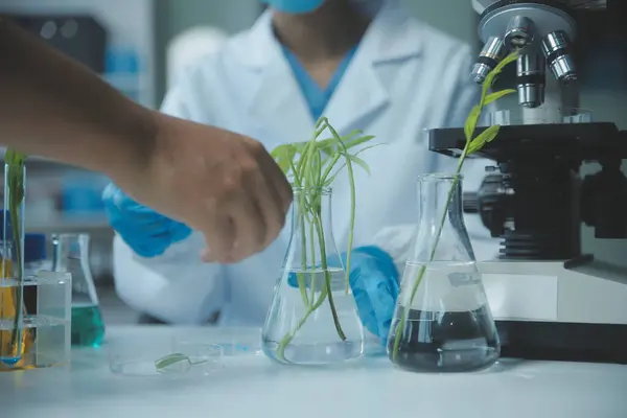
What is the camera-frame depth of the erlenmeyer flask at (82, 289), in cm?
86.5
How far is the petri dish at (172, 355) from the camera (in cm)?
72.5
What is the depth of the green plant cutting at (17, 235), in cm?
70.6
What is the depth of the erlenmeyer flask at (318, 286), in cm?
67.8
